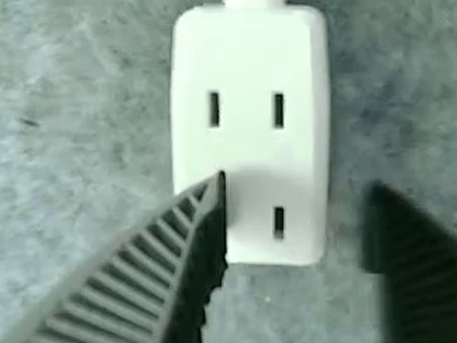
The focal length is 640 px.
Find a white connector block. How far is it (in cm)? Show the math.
Position in the image: (251, 79)
Opposite edges: (171, 116), (329, 116)
Apparent size = 329 - 171 = 158 px
True size: about 2.6 cm
Distance from the camera = focal length * true size / apparent size = 640 * 2.6 / 158 = 10.5 cm
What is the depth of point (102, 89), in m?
0.122
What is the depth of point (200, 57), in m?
0.102
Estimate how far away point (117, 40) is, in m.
0.120
